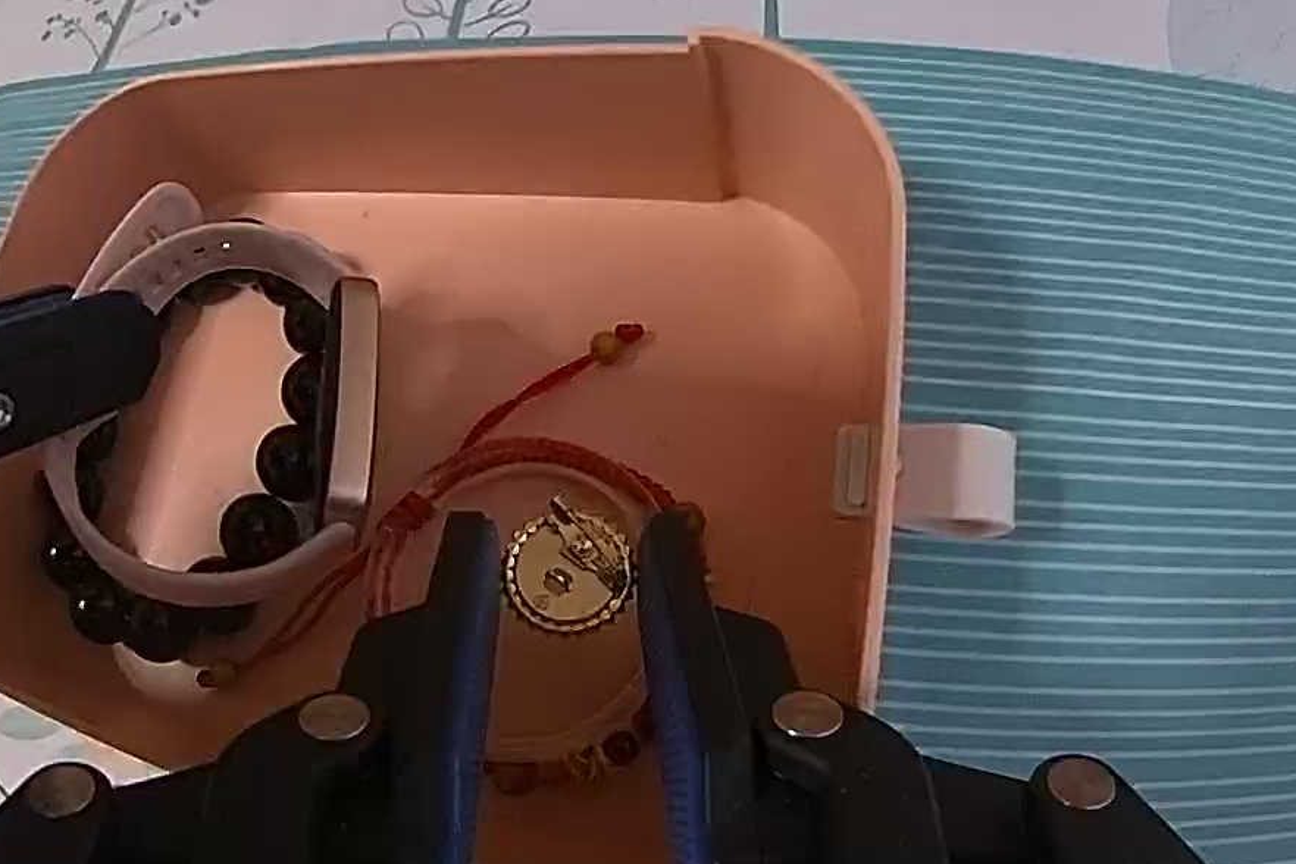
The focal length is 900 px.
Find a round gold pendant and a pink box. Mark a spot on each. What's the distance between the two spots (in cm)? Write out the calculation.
Round gold pendant: pixel (569, 569), depth ≈ 15.7 cm
Pink box: pixel (819, 143), depth ≈ 14.8 cm
Gap across the image ≈ 8.6 cm
Depth gap = 15.7 - 14.8 = 0.9 cm
Total distance = √(gap across the image² + depth gap²) = √(8.6² + 0.9²) = 8.6 cm
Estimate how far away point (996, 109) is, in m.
0.182
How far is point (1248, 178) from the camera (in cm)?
16.1
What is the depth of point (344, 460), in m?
0.162
